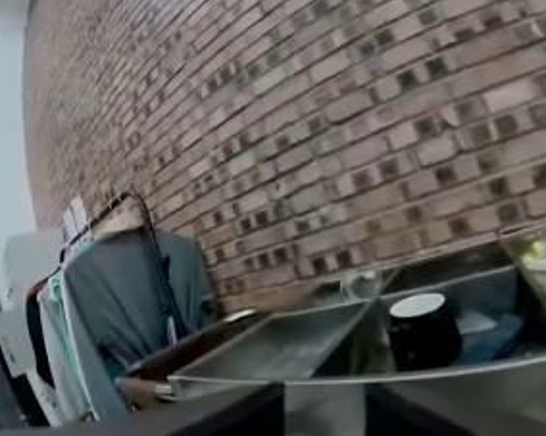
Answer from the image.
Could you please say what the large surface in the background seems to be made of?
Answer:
It seems to be brick.
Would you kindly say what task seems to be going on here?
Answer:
The task isn't clear from this photo, though the gripper seems to be near a divided container holding a few items.
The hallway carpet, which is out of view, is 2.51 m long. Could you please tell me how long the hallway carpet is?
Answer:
2.51 m
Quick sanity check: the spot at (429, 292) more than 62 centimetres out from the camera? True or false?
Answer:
false
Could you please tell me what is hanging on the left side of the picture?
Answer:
Some clothes are hanging there, including a grey garment.
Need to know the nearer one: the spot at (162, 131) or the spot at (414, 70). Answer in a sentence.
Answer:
Comparing the spot at (162, 131) and the spot at (414, 70), the smaller distance from the camera belongs to the spot at (414, 70).
